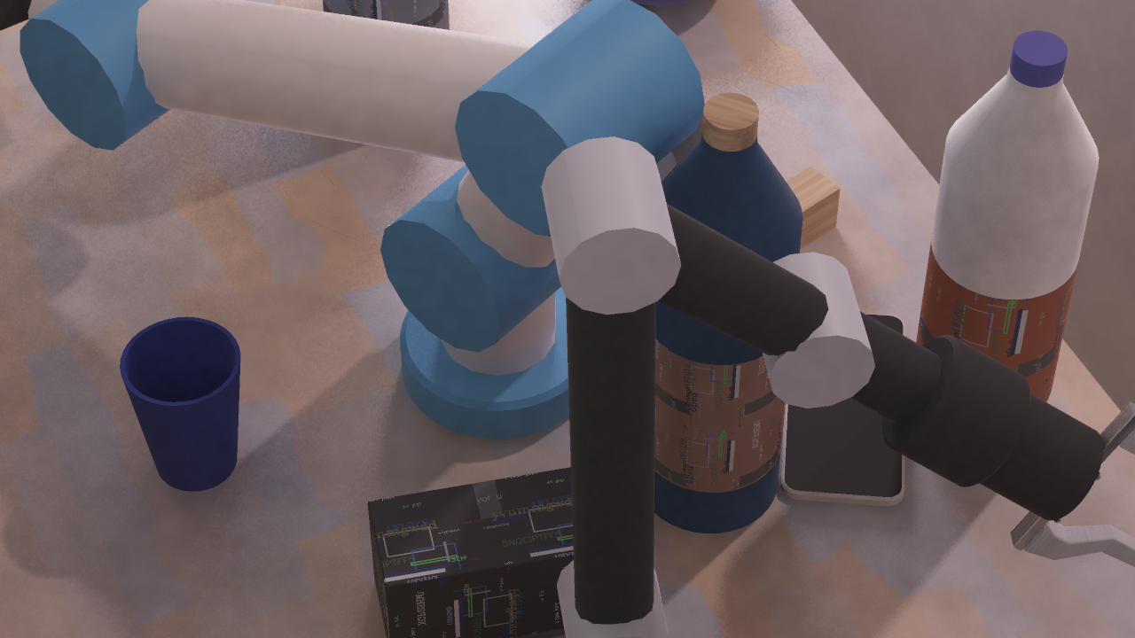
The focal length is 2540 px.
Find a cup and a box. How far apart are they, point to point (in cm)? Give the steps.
Cup: pixel (184, 373), depth: about 159.1 cm
Box: pixel (474, 558), depth: about 145.7 cm
Difference in the image plane: about 21.3 cm
Depth difference = 159.1 - 145.7 = 13.4 cm
Distance = sqrt(difference in the image plane^2 + depth difference^2) = sqrt(21.3^2 + 13.4^2) = 25.2 cm
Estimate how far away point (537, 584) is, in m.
1.47
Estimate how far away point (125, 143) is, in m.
1.81
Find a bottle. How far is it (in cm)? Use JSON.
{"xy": [707, 366], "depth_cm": 145.7}
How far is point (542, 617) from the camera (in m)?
1.50
